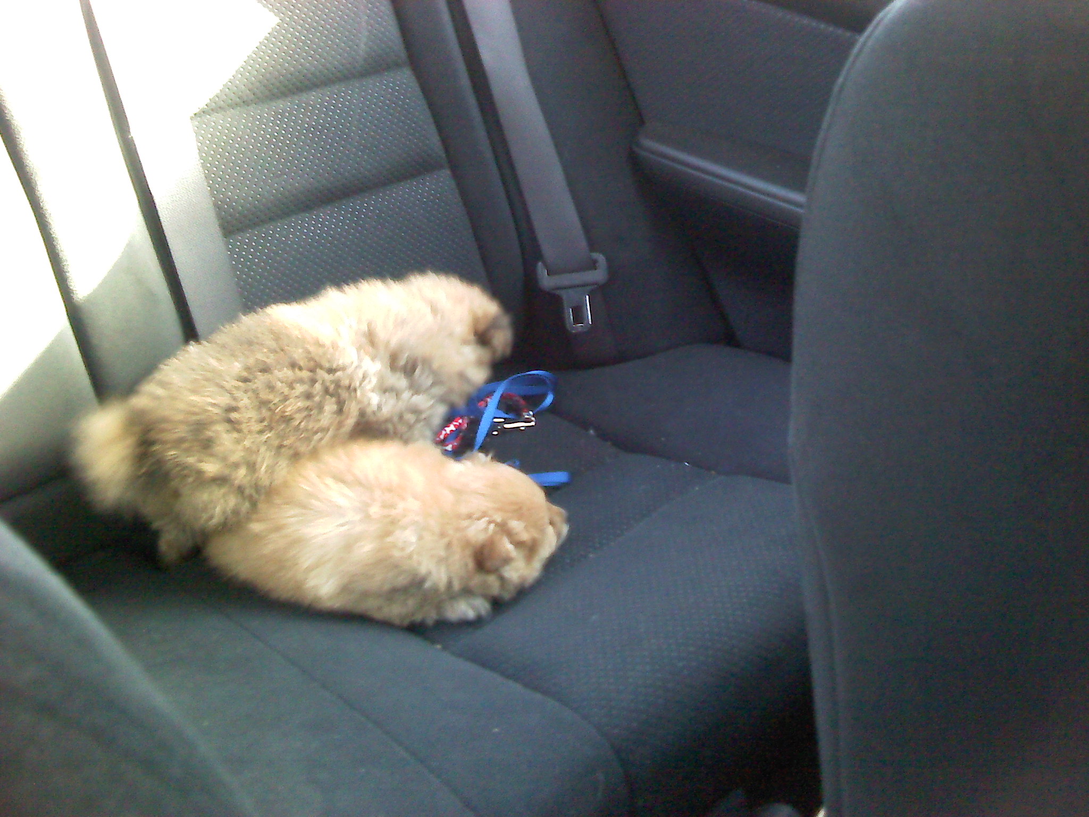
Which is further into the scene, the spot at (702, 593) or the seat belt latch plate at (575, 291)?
The seat belt latch plate at (575, 291).

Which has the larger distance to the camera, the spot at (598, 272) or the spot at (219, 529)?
The spot at (598, 272).

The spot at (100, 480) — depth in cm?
102.4 cm.

